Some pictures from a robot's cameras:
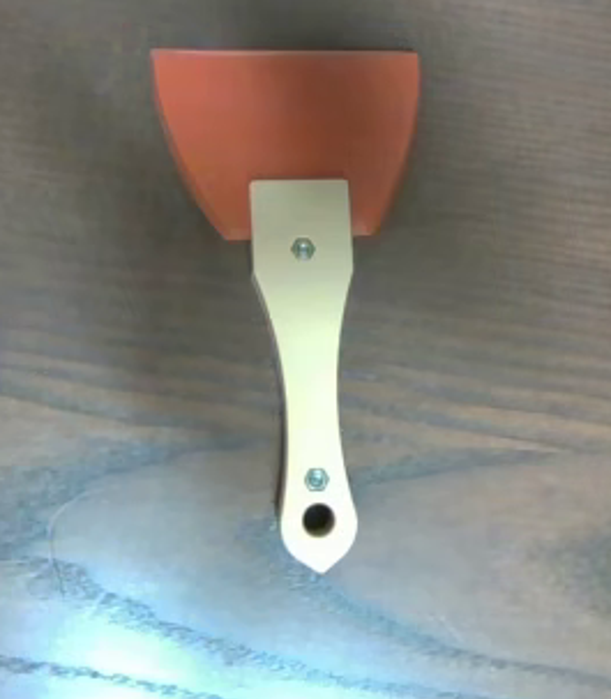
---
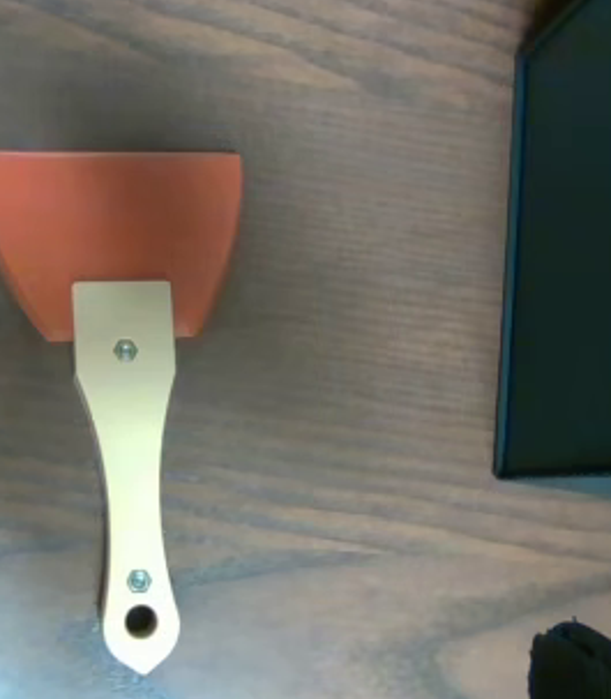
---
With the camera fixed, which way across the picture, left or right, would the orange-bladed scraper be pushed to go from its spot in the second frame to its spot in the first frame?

right

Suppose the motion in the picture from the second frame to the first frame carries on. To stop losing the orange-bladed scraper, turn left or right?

right

